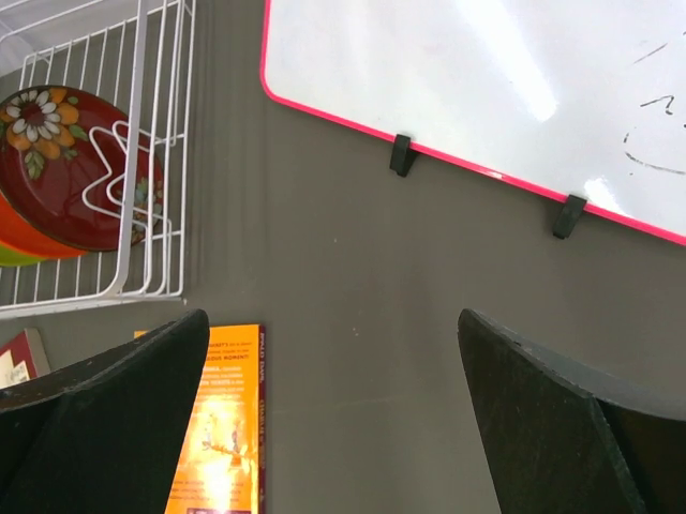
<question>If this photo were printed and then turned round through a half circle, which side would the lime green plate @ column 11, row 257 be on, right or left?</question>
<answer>Right</answer>
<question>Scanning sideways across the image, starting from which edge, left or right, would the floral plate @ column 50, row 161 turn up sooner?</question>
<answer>Left</answer>
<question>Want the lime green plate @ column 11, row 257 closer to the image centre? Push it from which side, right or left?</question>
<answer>Left</answer>
